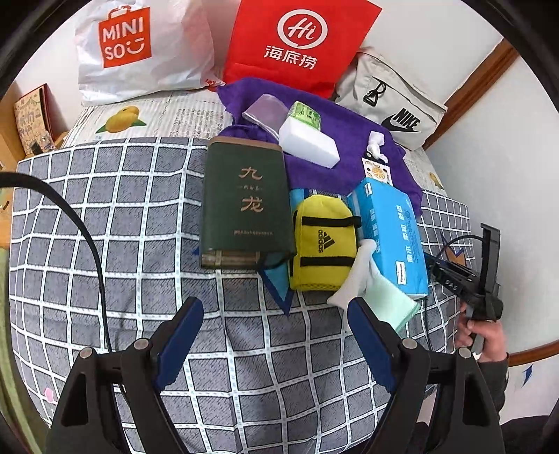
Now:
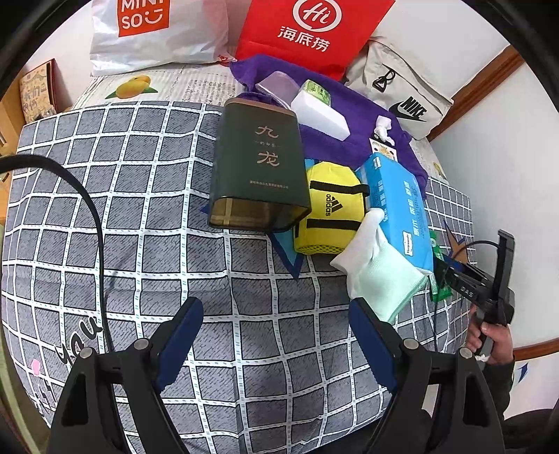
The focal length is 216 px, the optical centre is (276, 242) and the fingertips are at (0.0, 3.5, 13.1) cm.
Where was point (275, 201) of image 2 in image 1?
[261, 250]
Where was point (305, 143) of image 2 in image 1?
[293, 174]
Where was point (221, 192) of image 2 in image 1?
[208, 245]
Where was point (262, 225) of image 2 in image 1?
[253, 263]
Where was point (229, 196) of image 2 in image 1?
[215, 248]
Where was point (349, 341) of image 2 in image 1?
[341, 367]
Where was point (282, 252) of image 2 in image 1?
[273, 289]
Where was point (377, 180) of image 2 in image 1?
[369, 209]
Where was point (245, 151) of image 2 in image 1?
[229, 196]
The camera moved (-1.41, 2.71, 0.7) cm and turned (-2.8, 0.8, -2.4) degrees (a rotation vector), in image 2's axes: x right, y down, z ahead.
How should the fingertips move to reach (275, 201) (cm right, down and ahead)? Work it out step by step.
Same point in image 1: (261, 250)
Lens distortion: small
With the camera's turn undone = (261, 250) rotated by (2.8, -0.8, 2.4) degrees = (258, 239)
Shift in y = 239 - 201 = 38 px
Pixels from centre = 239 - 242 = -3 px
Depth = (focal length · move down - pixels from centre · move ahead) / shift = (216 · 2.71 - (-3) · 0.7) / 38 = (585.36 - (-2.1)) / 38 = 587.46 / 38 = 15.5 cm
Right of the camera = (x - centre x) · depth / focal length = (275 - 276) · 15.5 / 216 = -0.1 cm
Down from the camera = (y - centre y) · depth / focal length = (201 - 242) · 15.5 / 216 = -2.9 cm
From the fingertips = (right, down, depth) - fingertips = (-0.1, -2.9, 15.5) - (0.0, 3.5, 13.1) = (-0.1, -6.4, 2.4) cm
Between the fingers? no
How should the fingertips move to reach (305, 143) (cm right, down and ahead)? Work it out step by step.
Same point in image 1: (293, 174)
Lens distortion: too large to triangulate
Depth by eye ≈ 24.0 cm
Right of the camera ≈ 3.5 cm
Down from the camera ≈ -12.1 cm
From the fingertips = (right, down, depth) - fingertips = (3.5, -12.1, 24.0) - (0.0, 3.5, 13.1) = (3.5, -15.6, 10.9) cm
Between the fingers? no
